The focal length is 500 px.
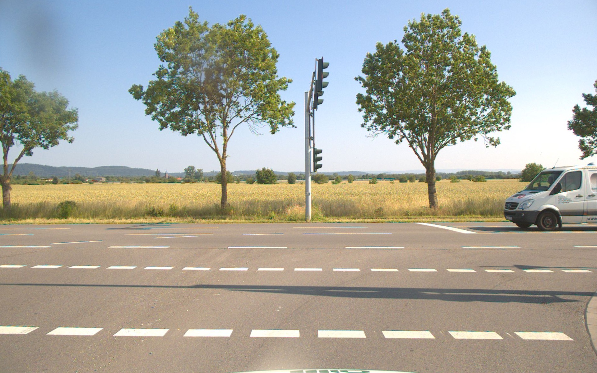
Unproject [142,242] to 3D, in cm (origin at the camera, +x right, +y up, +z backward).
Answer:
(-445, -156, -1389)

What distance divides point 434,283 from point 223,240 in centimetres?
805

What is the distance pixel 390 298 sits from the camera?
271 inches

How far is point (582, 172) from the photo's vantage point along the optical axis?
18133 millimetres

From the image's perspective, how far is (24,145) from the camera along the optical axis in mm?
36688

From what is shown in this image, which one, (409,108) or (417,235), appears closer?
(417,235)

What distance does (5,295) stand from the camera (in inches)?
269

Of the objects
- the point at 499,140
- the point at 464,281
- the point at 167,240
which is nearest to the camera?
the point at 464,281

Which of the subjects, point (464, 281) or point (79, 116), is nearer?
point (464, 281)

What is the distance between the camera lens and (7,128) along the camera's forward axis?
36603 mm

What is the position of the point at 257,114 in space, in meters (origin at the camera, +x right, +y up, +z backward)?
(-3.17, 4.54, -34.61)

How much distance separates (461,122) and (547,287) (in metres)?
26.8

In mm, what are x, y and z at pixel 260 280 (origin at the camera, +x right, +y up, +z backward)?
(-697, -1498, -8113)

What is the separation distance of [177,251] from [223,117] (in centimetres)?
2253

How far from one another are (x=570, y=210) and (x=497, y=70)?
16.4m

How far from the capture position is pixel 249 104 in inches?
1256

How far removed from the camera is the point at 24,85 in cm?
3261

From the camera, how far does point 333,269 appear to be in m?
9.13

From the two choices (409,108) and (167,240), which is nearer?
(167,240)

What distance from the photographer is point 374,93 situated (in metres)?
36.4

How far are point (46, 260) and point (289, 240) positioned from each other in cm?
646

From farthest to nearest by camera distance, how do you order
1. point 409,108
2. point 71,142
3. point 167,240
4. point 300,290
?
1. point 71,142
2. point 409,108
3. point 167,240
4. point 300,290

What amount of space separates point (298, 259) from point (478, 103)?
28.4 m
